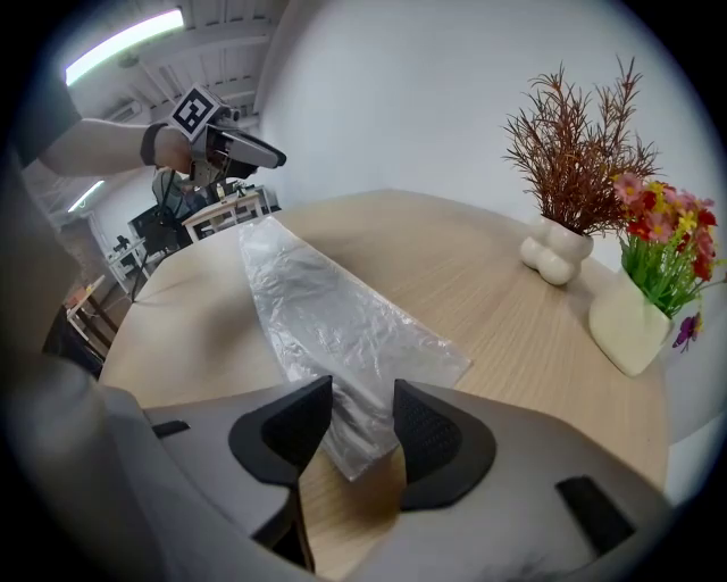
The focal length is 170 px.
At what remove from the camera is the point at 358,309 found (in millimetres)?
169

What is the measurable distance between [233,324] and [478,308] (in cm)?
26.3

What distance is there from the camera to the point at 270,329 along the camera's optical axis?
15.4cm

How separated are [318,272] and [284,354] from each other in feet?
0.402

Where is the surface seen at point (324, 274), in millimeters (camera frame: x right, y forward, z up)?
(-53, 220, 23)

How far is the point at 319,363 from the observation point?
12.7 cm

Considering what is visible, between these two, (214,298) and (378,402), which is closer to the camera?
(378,402)

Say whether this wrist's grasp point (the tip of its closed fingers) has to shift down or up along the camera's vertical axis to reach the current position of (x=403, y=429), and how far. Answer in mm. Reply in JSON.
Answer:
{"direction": "down", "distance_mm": 29}

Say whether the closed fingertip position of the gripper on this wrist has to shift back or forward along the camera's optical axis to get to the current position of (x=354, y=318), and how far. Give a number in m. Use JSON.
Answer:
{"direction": "forward", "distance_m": 0.054}

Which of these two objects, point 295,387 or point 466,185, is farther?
point 466,185

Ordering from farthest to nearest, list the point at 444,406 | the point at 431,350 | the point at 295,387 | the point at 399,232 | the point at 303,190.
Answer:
1. the point at 303,190
2. the point at 399,232
3. the point at 431,350
4. the point at 295,387
5. the point at 444,406

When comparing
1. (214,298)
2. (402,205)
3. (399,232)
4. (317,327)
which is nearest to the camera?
(317,327)

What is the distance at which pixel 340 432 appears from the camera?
88mm

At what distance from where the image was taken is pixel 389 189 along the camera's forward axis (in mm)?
796

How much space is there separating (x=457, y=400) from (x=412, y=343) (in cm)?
6.8

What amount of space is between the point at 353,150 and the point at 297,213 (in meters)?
0.814

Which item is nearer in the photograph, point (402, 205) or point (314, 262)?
point (314, 262)

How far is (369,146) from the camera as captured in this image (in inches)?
32.24

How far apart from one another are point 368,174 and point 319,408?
1165mm

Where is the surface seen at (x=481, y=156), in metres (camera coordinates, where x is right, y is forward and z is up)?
(0.399, 0.431, 0.468)

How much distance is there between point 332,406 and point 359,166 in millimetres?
1248

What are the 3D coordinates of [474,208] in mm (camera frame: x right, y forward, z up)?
(370, 491, 284)

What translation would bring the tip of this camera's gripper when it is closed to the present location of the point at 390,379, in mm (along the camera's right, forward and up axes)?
(25, 8, -9)

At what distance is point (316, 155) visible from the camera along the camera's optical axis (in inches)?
52.61

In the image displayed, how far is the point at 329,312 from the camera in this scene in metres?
0.169

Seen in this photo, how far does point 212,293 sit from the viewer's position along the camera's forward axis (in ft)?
0.671

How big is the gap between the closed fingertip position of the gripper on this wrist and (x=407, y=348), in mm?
50
